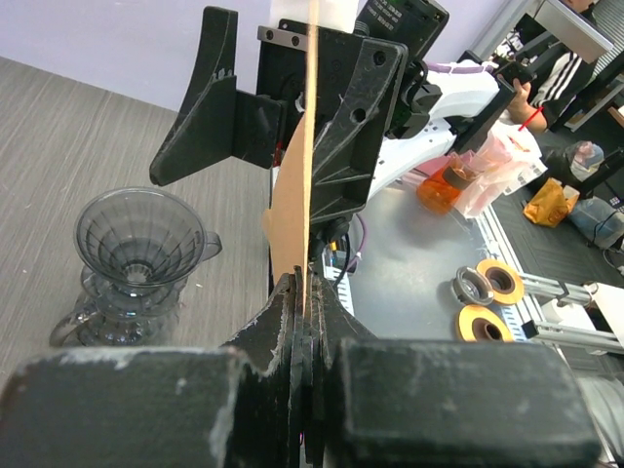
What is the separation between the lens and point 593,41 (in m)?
0.80

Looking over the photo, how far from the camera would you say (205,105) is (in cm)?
24.7

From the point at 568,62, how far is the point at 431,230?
0.77 m

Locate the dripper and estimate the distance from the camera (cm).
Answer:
[137,236], 36.8 cm

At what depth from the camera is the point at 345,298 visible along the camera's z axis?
1.953 feet

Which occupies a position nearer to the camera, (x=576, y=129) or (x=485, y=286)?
(x=485, y=286)

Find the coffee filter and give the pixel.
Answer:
[289, 219]

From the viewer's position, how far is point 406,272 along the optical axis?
690 mm

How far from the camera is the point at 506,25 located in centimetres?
65.1

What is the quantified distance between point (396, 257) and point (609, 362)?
608 mm

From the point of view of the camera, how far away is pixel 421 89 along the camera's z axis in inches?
14.50

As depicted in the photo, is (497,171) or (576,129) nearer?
(497,171)

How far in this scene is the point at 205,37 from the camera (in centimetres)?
24.9

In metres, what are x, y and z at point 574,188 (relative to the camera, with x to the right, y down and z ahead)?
(2.057, -0.372, 2.974)

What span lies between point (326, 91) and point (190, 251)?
195 millimetres

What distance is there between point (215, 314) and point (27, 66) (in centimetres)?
51.9

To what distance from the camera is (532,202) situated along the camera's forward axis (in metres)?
2.89

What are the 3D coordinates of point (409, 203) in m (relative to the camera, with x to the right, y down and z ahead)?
(0.210, -0.071, 0.827)

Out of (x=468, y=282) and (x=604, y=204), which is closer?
(x=468, y=282)
